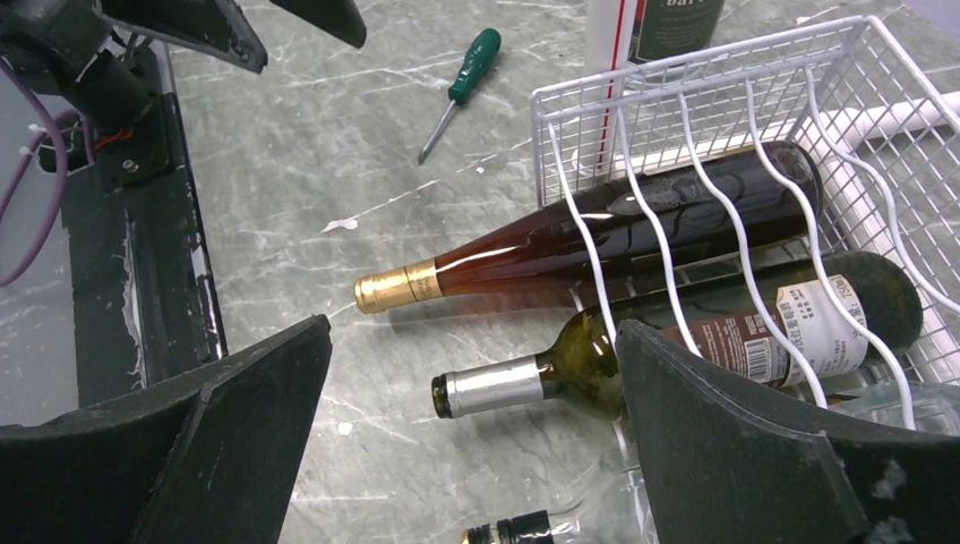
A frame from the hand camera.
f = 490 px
Q: hand lined up w/ the green-handled screwdriver located at <481, 53> to within 49mm?
A: Nope
Q: How far do I need to slide sideways to line up with the bottle located at <528, 257>?
A: Right: 32mm
Q: Could you tell me how far to the left or right the gold foil cap located at <388, 289> is from the fingers?
A: Left: 66mm
Q: How far in front of the tool tip does the gold foil cap located at <388, 289> sit along the tool axis, ignoring sideways offset?
A: About 134mm
